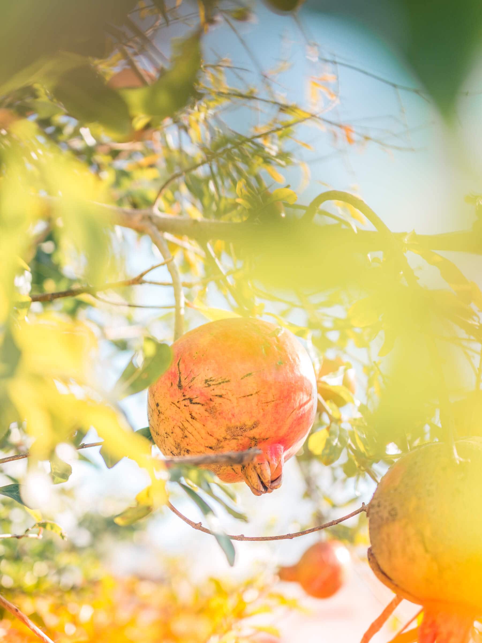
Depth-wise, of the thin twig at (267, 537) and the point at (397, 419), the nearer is the thin twig at (267, 537).
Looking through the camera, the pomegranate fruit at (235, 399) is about 35cm away.
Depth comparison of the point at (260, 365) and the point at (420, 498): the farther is the point at (260, 365).
